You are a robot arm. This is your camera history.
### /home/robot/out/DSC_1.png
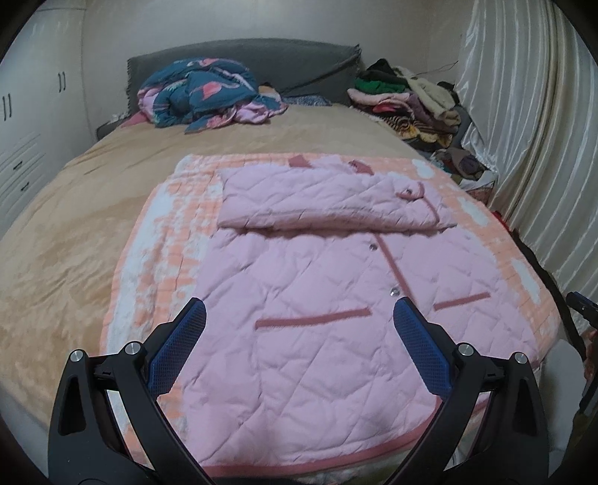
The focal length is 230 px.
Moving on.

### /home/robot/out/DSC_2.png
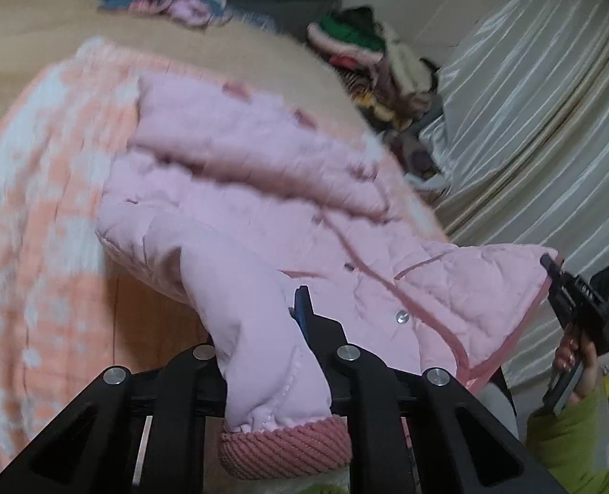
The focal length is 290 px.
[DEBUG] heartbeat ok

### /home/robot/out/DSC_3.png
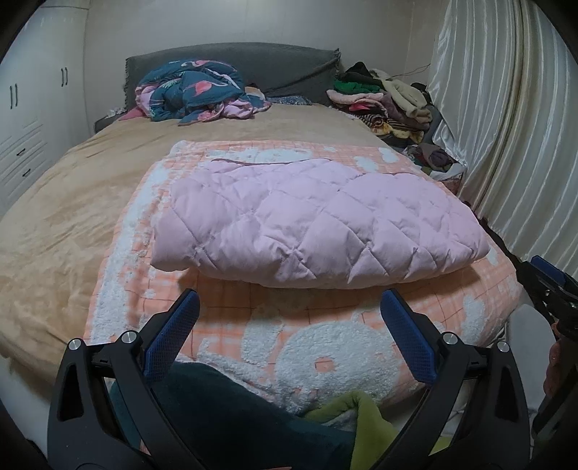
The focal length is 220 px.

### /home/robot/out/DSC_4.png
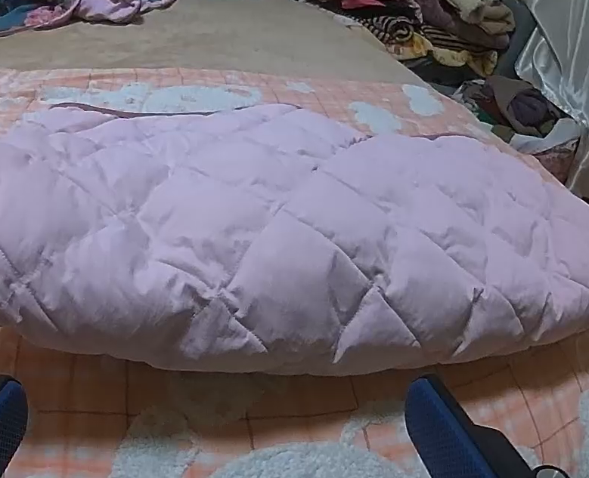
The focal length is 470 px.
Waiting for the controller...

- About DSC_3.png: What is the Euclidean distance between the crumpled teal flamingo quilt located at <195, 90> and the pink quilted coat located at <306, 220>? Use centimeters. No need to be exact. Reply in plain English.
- The distance of the crumpled teal flamingo quilt located at <195, 90> from the pink quilted coat located at <306, 220> is about 127 centimetres.
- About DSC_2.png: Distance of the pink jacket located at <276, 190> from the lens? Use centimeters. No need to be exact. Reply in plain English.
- The z-distance from the camera to the pink jacket located at <276, 190> is 43 centimetres.
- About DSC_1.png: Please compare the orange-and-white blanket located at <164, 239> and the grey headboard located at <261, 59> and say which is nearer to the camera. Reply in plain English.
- Of the orange-and-white blanket located at <164, 239> and the grey headboard located at <261, 59>, the one in front from the camera's view is the orange-and-white blanket.
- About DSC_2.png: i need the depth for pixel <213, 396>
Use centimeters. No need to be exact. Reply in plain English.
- The distance from the camera to pixel <213, 396> is 7 centimetres.
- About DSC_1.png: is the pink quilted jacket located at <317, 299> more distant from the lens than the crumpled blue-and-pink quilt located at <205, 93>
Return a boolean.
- False
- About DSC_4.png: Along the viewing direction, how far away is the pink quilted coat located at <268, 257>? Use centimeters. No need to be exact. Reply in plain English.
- The distance between the lens and the pink quilted coat located at <268, 257> is 26 centimetres.
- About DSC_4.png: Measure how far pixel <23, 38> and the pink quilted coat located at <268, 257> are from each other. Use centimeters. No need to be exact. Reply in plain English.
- Taking depth into account, pixel <23, 38> and the pink quilted coat located at <268, 257> are 108 centimetres apart.
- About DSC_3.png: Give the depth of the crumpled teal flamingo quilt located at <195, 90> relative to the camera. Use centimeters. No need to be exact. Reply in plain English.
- The distance between the lens and the crumpled teal flamingo quilt located at <195, 90> is 105 centimetres.
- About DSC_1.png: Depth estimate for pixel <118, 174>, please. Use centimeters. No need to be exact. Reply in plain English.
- The camera is separated from pixel <118, 174> by 63 centimetres.
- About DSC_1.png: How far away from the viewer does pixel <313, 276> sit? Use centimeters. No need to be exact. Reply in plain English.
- Pixel <313, 276> appears at a camera distance of 33 centimetres.
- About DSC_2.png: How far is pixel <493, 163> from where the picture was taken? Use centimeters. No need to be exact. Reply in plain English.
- Relative to the camera, pixel <493, 163> sits at a depth of 148 centimetres.
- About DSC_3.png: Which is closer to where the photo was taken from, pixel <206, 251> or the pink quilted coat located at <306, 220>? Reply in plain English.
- Of pixel <206, 251> and the pink quilted coat located at <306, 220>, the lower depth value goes to pixel <206, 251>.
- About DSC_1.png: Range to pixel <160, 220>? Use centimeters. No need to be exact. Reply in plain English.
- The depth of pixel <160, 220> is 44 centimetres.
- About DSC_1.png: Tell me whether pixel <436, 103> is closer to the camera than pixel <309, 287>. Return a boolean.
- False
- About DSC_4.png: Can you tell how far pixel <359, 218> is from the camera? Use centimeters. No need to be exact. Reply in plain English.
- Pixel <359, 218> sits 30 centimetres from the camera.
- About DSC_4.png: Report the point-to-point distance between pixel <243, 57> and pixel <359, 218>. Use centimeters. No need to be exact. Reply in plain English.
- Measured in 3D, the distance from pixel <243, 57> to pixel <359, 218> is 82 centimetres.
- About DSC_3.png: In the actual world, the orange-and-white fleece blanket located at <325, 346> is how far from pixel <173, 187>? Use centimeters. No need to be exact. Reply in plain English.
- The orange-and-white fleece blanket located at <325, 346> and pixel <173, 187> sit about 29 centimetres from each other.
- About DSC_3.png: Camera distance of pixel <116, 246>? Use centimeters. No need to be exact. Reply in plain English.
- Pixel <116, 246> appears at a camera distance of 32 centimetres.
